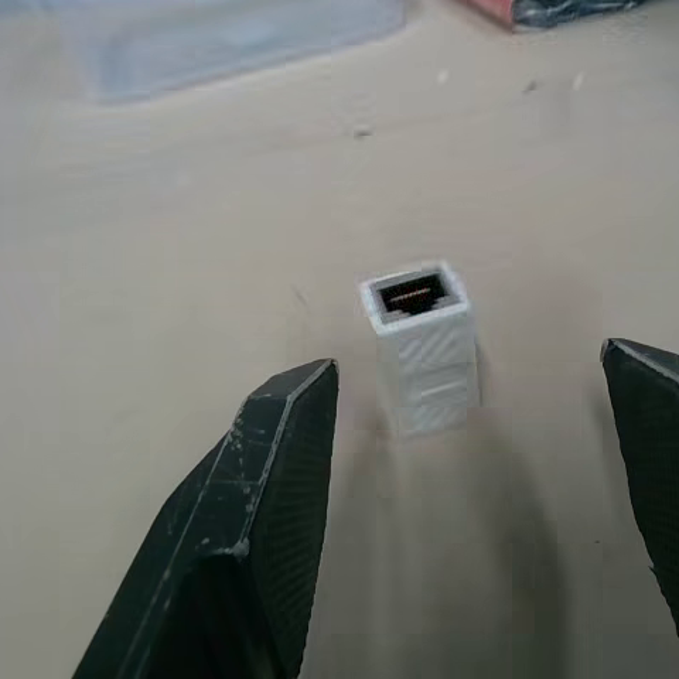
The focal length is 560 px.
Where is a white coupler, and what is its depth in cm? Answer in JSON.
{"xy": [422, 352], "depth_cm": 10.8}
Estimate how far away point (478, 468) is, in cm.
11.6
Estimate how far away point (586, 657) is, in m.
0.087
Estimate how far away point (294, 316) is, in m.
0.153
